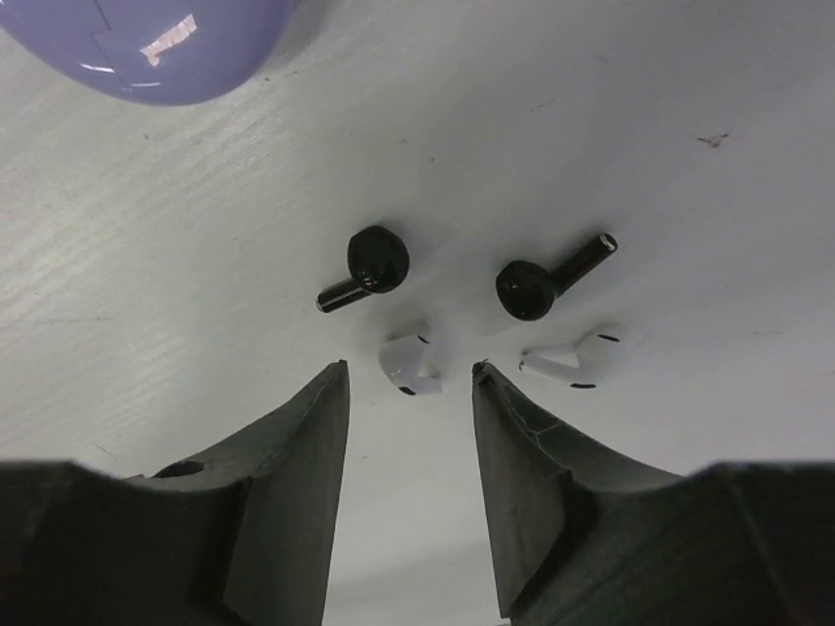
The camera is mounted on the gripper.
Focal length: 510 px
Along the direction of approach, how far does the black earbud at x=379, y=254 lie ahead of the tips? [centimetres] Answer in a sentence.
Ignoring sideways offset, the black earbud at x=379, y=254 is ahead of the fingertips along the approach axis by 0.8 cm.
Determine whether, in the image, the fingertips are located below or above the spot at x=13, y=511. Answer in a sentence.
The fingertips appear above the spot at x=13, y=511 in the image.
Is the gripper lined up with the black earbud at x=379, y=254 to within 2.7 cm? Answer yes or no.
no
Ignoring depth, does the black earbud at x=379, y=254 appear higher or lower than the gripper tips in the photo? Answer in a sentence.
The black earbud at x=379, y=254 is higher in the photo.
